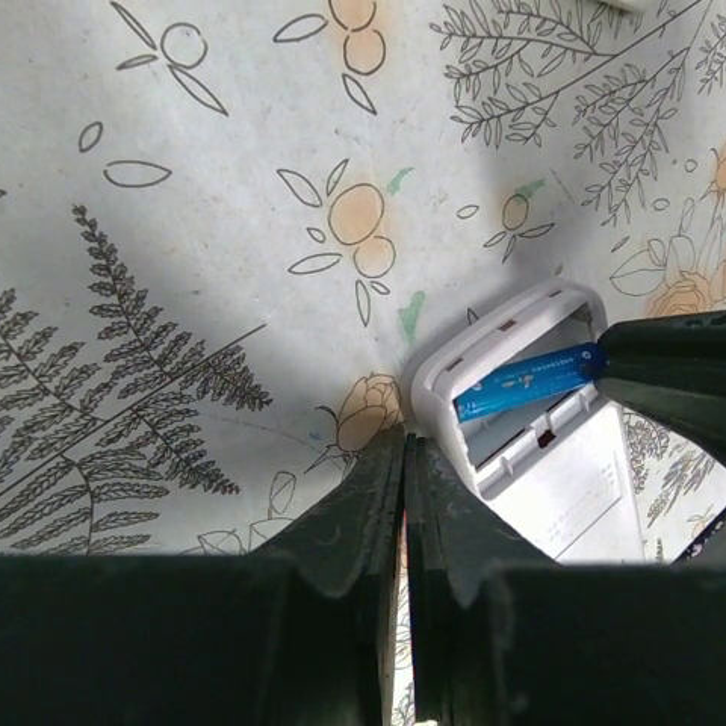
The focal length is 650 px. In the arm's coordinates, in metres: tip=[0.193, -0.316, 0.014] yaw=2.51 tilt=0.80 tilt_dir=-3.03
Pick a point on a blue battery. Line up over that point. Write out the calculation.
Blue battery: at (551, 374)
Where the gripper would land: (396, 443)
Offset right in the image ≈ 0.033 m
Offset up in the image ≈ 0.016 m
Image right, in the arm's axes = (cos(yaw), sin(yaw)) = (cos(2.51), sin(2.51)) = (-0.807, 0.590)
Image up, in the arm's axes = (-sin(yaw), cos(yaw)) = (-0.590, -0.807)
Move = offset right × image right + offset up × image up = 0.033 × (-0.807, 0.590) + 0.016 × (-0.590, -0.807) = (-0.036, 0.007) m
Goal = tip + move = (0.193, -0.316) + (-0.036, 0.007) = (0.157, -0.309) m
Length of the move = √((-0.036)² + 0.007²) = 0.037 m
Lined up before the move (within 0.02 m)? 0.037 ≥ 0.02, so no
